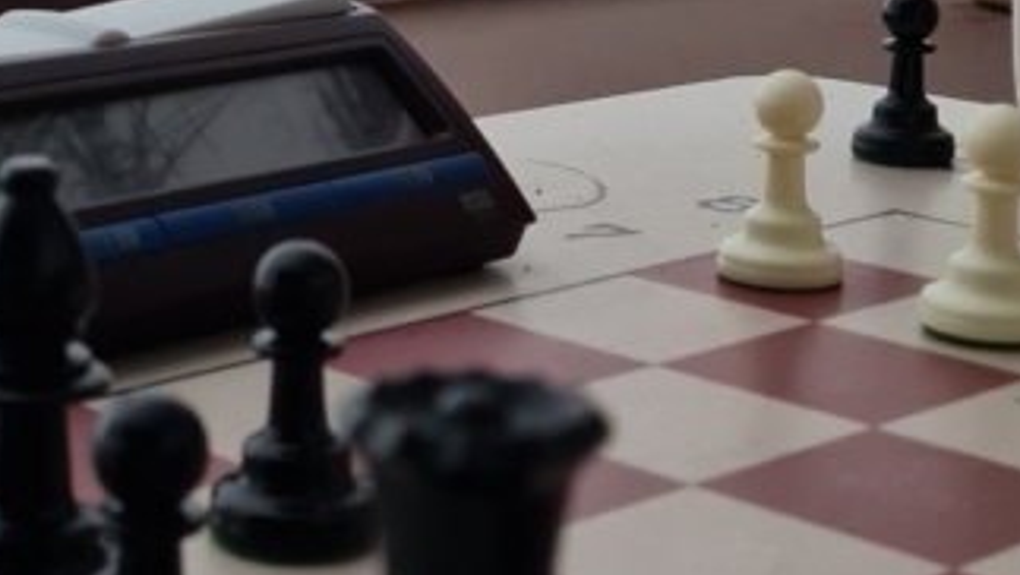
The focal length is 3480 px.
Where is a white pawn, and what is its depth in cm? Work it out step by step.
Pixel: (784, 197)
Opposite edges: (778, 289), (791, 71)
Size in the image = sqrt((791 - 778)^2 + (289 - 71)^2) = 218 px
Actual size ≈ 4.5 cm
Depth = focal length * actual size / size in the image = 3480 * 4.5 / 218 = 71.8 cm
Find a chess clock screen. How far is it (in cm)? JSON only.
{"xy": [165, 137], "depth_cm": 68.0}
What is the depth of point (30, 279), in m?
0.521
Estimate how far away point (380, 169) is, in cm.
69.9
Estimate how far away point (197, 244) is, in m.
0.659
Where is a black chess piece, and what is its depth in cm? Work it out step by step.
Pixel: (298, 428)
Opposite edges: (295, 560), (301, 241)
Size in the image = sqrt((301 - 295)^2 + (560 - 241)^2) = 319 px
Actual size ≈ 5.2 cm
Depth = focal length * actual size / size in the image = 3480 * 5.2 / 319 = 56.7 cm
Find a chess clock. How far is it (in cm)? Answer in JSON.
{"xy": [124, 156], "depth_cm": 67.3}
